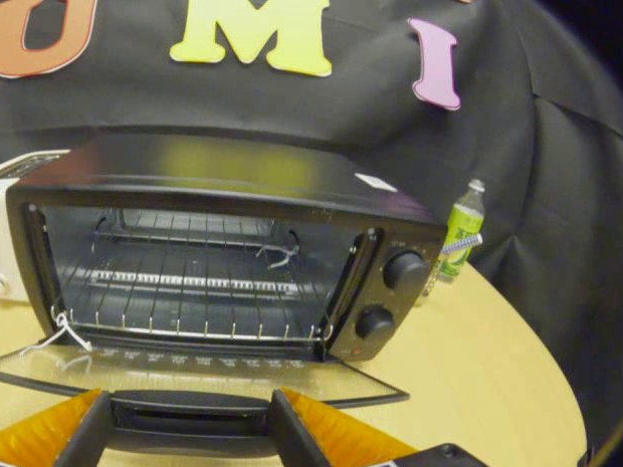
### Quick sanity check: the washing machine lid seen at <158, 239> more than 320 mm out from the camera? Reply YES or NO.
I'd need a view that shows the washing machine lid, and this one doesn't.

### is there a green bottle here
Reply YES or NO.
YES

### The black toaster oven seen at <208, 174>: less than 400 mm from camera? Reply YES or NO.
YES

